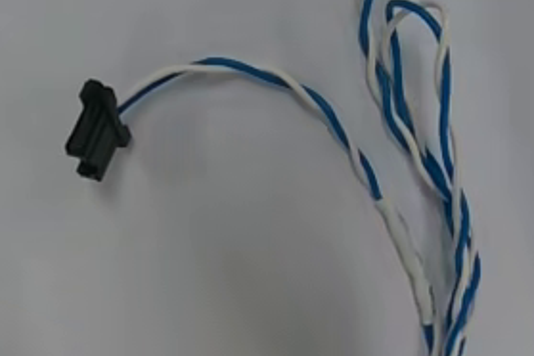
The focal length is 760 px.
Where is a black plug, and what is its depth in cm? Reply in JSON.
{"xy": [98, 129], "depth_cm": 10.8}
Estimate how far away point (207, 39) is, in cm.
11.2
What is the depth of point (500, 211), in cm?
12.0
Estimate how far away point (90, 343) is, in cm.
12.8
